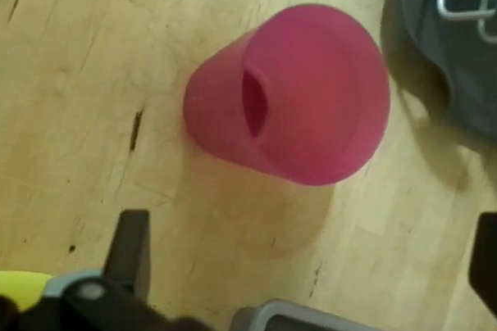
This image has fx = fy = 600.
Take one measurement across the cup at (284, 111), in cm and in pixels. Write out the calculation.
True span ≈ 7.5 cm
Edges: (265, 174), (318, 4)
Span in the image = √((318 − 265)² + (174 − 4)²) = 178 px
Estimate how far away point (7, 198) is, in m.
0.284
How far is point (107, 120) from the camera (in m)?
0.302
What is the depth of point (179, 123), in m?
0.318
